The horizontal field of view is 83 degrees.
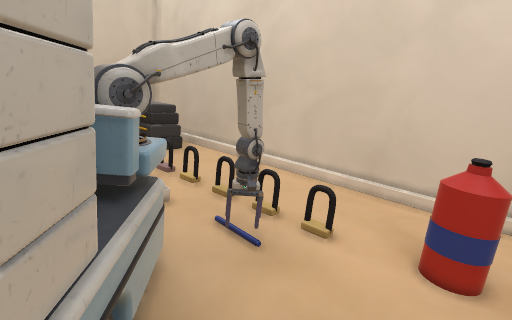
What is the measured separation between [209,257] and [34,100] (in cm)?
63.0

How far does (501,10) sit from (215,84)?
1.606 metres

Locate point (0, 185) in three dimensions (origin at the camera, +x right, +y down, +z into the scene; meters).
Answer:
(-0.167, 0.017, 0.188)

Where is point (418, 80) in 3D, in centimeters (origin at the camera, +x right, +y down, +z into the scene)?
(73.7, -36.1, 130.5)

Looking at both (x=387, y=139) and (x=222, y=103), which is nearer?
(x=387, y=139)

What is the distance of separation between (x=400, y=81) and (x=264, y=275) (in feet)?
3.695

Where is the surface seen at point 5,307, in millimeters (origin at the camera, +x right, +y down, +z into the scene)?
(-175, 103, 201)

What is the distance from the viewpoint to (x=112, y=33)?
88.47 inches

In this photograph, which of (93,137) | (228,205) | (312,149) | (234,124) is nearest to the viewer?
(93,137)

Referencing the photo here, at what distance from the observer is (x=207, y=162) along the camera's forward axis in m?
1.753

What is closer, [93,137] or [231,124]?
[93,137]

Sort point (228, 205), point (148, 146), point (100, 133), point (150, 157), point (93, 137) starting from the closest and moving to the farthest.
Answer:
point (93, 137), point (100, 133), point (150, 157), point (148, 146), point (228, 205)

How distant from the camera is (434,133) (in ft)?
4.227

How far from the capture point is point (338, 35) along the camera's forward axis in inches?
59.51

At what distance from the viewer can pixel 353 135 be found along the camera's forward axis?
1.519m

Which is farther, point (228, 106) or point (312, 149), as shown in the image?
point (228, 106)

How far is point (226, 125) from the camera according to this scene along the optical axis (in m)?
2.098

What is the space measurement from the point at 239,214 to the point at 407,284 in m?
0.562

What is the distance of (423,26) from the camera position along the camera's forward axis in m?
1.271

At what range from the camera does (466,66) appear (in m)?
1.191

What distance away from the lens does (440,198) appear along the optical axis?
746 mm

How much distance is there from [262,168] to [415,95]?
0.886 m

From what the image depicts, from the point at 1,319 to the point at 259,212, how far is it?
2.354 ft
